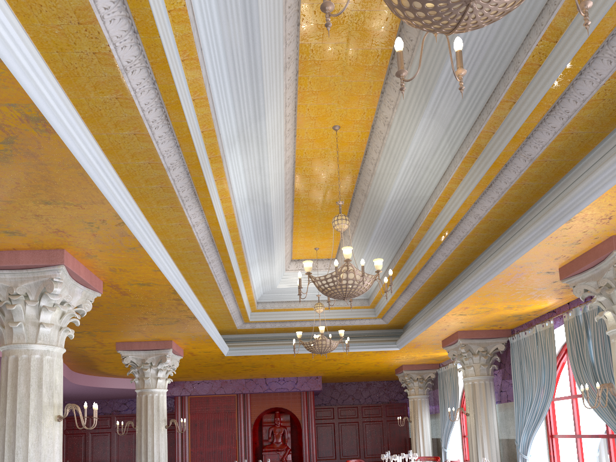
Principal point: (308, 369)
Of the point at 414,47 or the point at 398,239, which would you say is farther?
the point at 398,239

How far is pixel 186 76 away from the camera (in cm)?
388

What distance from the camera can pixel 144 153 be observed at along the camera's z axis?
4.38 meters

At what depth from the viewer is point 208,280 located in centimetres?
792

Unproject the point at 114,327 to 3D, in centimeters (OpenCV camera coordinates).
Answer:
(-315, -68, 840)

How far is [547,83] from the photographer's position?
3.90m

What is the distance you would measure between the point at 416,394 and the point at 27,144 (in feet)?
41.9

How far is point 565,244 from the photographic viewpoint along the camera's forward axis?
5435 millimetres

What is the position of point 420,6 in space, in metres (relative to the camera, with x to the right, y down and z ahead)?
(0.42, -1.35, 1.91)

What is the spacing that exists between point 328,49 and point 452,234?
2.80 meters

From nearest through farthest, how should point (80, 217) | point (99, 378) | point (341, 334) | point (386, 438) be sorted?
point (80, 217), point (341, 334), point (99, 378), point (386, 438)

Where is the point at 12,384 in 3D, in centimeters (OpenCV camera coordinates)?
(-289, 14, 504)

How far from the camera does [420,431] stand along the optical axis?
1468cm

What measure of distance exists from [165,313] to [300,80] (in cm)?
379

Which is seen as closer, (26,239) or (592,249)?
(26,239)

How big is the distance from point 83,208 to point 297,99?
8.90 ft

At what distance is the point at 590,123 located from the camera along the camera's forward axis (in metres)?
4.22

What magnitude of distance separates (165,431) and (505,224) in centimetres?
699

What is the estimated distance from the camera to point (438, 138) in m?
5.46

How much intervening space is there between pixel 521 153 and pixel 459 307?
3432 mm

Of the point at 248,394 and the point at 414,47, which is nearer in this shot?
the point at 414,47

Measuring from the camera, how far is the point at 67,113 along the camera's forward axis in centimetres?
308

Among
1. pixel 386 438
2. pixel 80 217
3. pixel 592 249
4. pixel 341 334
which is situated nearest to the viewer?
pixel 80 217
